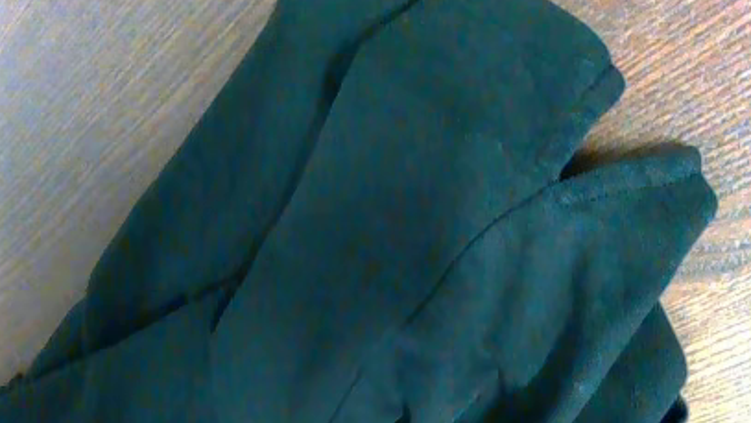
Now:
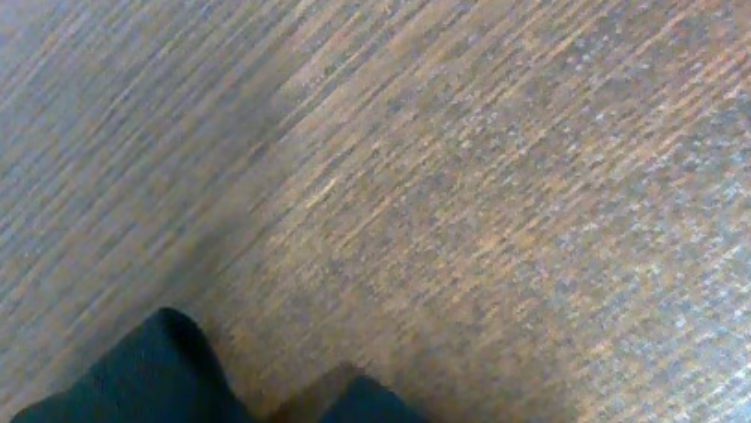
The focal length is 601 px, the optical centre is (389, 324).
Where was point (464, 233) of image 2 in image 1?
out of view
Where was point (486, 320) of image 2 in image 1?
out of view
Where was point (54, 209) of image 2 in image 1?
out of view
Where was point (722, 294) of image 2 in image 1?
out of view
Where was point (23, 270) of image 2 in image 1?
out of view
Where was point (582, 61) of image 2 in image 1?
out of view
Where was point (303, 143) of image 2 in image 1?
out of view
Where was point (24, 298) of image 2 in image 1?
out of view
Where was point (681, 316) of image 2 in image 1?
out of view
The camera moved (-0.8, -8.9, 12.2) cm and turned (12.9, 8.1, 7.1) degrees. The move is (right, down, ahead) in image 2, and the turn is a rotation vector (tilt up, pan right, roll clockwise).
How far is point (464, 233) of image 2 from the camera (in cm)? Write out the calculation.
Match in image 1: out of view, so can't triangulate
Estimated depth ≈ 11.0 cm
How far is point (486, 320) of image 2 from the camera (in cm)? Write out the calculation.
Match in image 1: out of view, so can't triangulate
Estimated depth ≈ 10.8 cm
